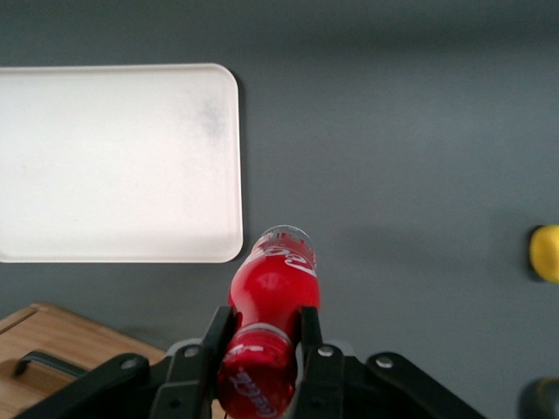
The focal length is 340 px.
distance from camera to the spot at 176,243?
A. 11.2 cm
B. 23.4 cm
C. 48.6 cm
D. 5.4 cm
C

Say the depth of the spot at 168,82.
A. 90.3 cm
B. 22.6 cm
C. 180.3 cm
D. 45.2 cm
D

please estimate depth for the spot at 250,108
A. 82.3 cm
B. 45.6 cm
B

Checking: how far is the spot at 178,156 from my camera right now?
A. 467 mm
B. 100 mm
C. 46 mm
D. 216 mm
A

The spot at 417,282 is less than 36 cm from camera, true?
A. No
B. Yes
A

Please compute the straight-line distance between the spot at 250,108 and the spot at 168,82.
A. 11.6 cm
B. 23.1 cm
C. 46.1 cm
A

